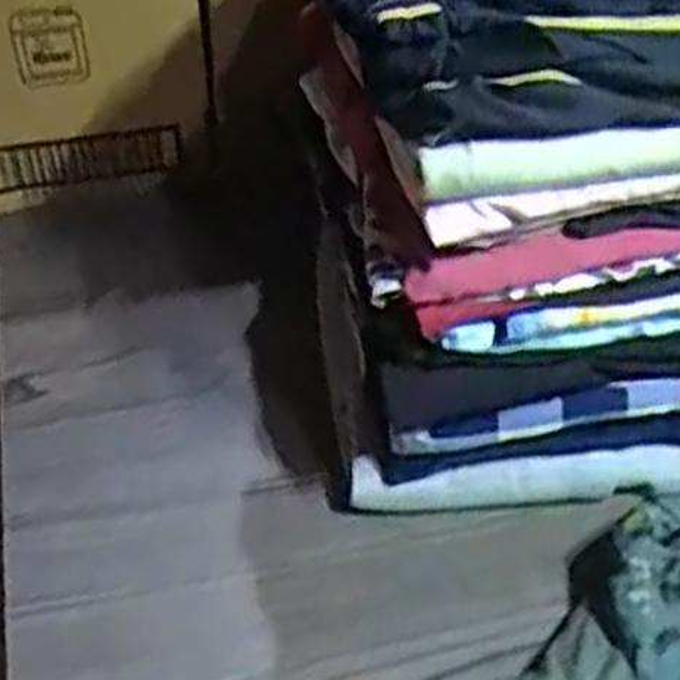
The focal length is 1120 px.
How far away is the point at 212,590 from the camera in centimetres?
65.2

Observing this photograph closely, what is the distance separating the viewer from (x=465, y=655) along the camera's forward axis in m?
0.62

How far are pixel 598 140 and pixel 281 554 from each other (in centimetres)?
30.5

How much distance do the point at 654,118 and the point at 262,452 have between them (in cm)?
32.9

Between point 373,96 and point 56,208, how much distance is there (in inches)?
17.52

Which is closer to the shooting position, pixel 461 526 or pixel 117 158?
pixel 461 526

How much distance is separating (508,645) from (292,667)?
118mm

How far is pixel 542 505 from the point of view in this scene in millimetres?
678

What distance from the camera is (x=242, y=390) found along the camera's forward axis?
76.1 cm

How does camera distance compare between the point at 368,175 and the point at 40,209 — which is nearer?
the point at 368,175

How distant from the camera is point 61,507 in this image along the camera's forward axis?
2.230ft

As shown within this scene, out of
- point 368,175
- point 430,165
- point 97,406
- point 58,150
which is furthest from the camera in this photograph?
point 58,150

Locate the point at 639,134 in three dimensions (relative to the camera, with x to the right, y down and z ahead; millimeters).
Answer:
(143, -98, 525)

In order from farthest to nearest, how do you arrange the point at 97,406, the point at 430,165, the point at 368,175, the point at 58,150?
1. the point at 58,150
2. the point at 97,406
3. the point at 368,175
4. the point at 430,165

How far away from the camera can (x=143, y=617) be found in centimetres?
63.9

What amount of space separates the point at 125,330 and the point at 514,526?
0.985ft

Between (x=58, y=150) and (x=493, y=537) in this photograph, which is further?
(x=58, y=150)

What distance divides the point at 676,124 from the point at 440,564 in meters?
0.29

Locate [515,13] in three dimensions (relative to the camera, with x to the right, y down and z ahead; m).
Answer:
(0.085, -0.157, 0.528)

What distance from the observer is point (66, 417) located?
2.410 ft

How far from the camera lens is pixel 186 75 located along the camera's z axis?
851 mm

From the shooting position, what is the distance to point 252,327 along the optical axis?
2.636ft

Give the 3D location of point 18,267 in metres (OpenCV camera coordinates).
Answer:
(-0.236, -0.054, 0.835)
